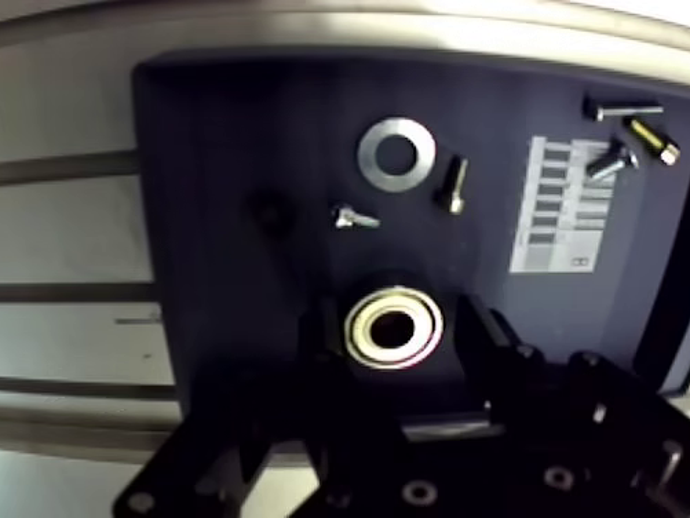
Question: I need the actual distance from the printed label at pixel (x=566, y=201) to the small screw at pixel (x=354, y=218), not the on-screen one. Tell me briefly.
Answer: My estimate is 7.5 centimetres.

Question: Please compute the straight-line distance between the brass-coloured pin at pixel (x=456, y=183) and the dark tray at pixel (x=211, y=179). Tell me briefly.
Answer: Best guess: 7.6 centimetres.

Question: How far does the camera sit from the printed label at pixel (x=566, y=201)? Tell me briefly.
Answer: Its depth is about 17.2 centimetres.

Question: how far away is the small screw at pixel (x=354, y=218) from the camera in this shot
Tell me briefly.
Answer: Close to 16.4 centimetres.

